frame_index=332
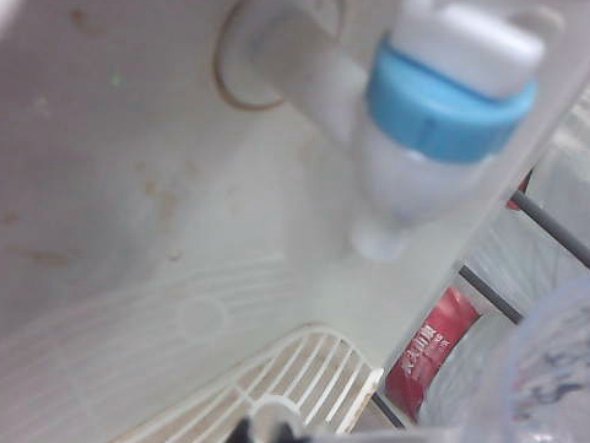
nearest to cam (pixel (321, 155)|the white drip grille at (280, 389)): Pixel (321, 155).
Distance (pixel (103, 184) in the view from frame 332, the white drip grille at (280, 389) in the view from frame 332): 160 mm.
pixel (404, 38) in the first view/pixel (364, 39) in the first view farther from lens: Pixel (364, 39) in the first view.
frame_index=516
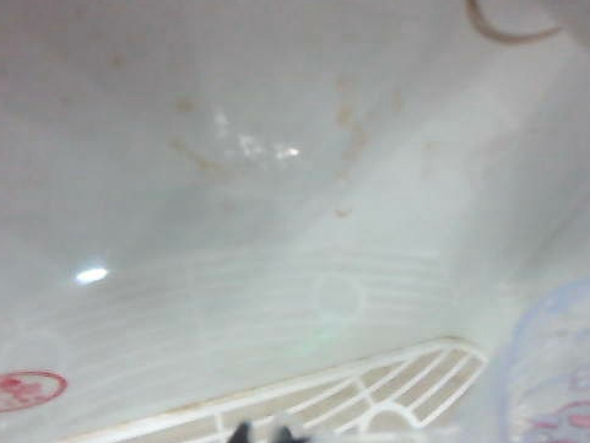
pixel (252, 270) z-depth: 133 mm.
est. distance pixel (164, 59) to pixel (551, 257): 146 mm.
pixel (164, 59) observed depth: 78 mm.
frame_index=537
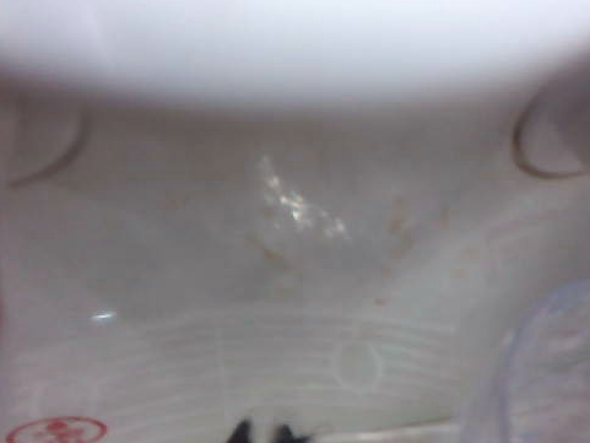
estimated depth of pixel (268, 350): 144 mm.
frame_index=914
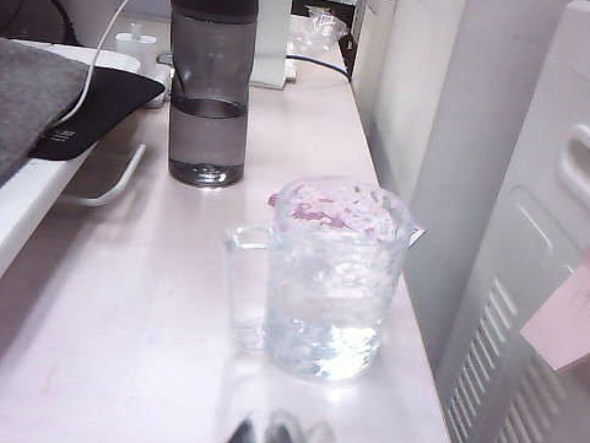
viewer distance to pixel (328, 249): 278 mm.
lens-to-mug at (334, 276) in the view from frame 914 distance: 287 mm.
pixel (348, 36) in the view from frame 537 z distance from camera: 77 mm.
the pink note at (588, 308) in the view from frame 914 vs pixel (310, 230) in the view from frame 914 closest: Pixel (310, 230) in the view from frame 914.
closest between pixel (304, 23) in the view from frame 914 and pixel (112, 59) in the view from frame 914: Pixel (112, 59) in the view from frame 914.
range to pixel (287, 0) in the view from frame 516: 76 mm.
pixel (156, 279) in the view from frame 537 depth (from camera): 110 mm.
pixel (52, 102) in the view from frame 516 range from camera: 79 mm.
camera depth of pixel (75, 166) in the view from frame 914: 411 mm.
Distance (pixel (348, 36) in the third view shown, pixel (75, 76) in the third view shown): 37 mm.
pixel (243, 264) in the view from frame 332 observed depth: 179 mm.
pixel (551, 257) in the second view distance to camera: 178 mm.
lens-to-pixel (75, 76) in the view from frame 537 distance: 74 mm.
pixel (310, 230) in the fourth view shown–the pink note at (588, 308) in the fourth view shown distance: 191 mm.
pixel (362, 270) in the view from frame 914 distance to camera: 286 mm.
